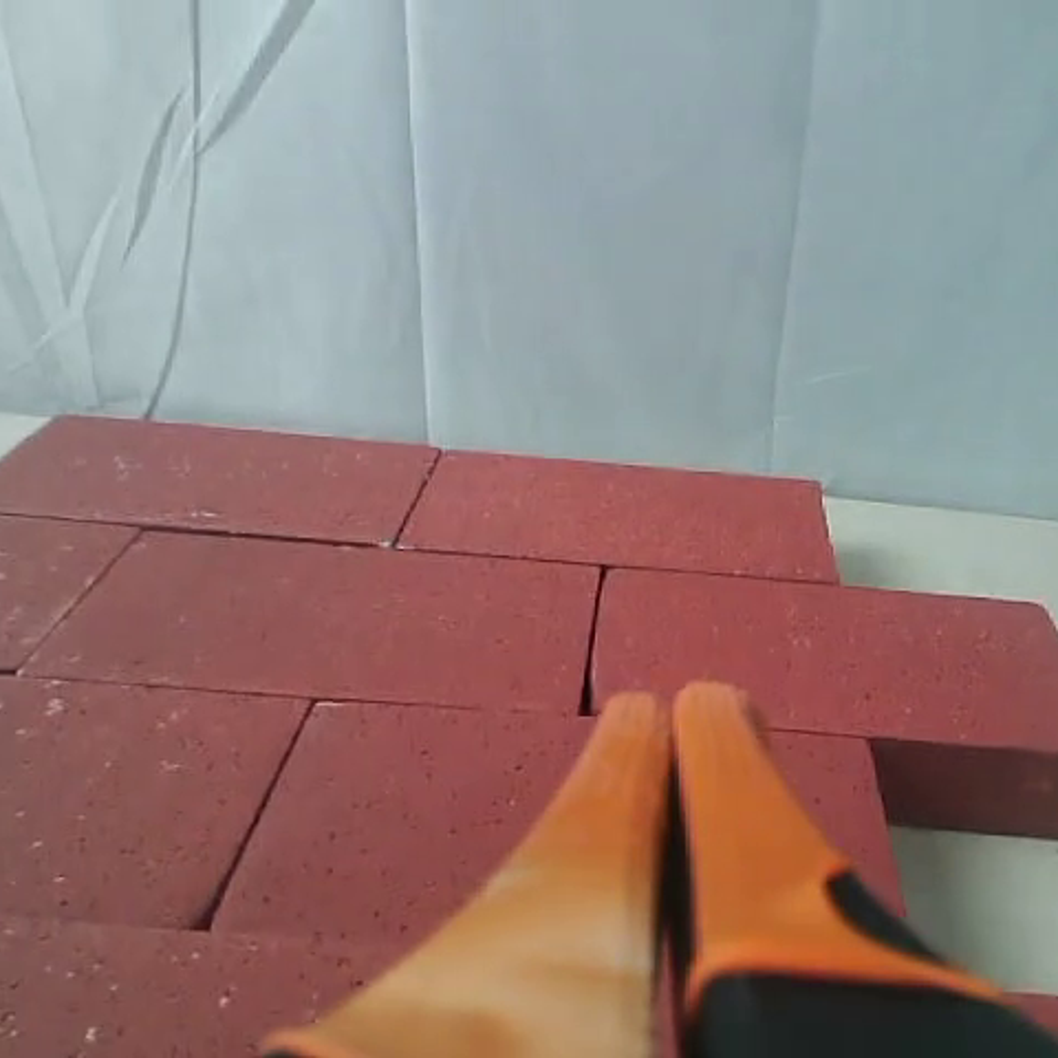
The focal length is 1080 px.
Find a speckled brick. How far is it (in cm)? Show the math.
Position in the image: (192, 611)
Edges: (83, 602), (586, 642)
Size in pixels = √((586 − 83)² + (642 − 602)²) = 505 px
Real size ≈ 23.3 cm
Distance = focal length × real size ÷ size in pixels = 1080 × 23.3 ÷ 505 = 49.8 cm
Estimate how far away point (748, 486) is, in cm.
66.4
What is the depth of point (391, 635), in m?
0.506
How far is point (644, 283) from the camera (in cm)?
71.7
